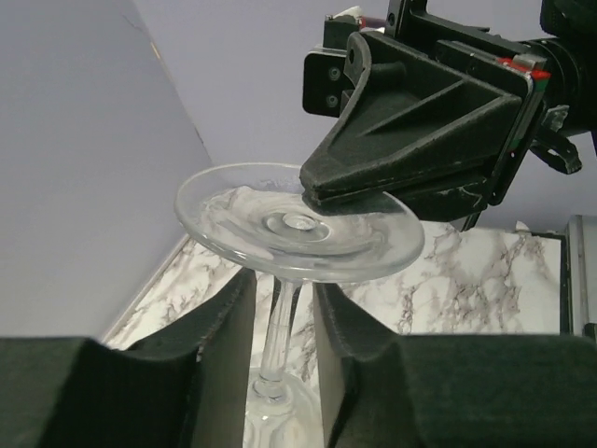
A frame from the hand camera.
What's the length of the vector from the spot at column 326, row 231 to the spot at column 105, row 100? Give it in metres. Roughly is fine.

About 0.67 metres.

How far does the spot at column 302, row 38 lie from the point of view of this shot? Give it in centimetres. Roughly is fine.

About 58 centimetres.

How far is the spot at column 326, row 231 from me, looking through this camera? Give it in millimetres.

About 120 millimetres.

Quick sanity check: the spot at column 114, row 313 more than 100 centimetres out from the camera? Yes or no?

No.

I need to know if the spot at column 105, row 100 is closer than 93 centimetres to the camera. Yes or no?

Yes.

